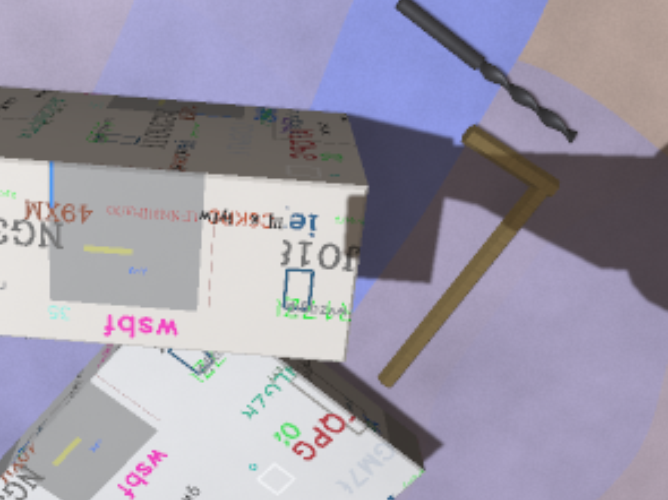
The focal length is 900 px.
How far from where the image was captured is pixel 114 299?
20.8 cm

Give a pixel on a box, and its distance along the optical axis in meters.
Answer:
[123,222], 0.201 meters

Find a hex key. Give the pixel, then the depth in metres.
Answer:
[485, 252], 0.276 metres

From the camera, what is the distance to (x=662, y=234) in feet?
0.928

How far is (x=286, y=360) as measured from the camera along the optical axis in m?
0.272

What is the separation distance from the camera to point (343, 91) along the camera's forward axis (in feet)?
0.849

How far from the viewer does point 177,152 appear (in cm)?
21.0

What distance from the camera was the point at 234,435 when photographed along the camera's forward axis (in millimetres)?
279

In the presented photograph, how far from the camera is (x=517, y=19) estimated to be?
0.254 meters
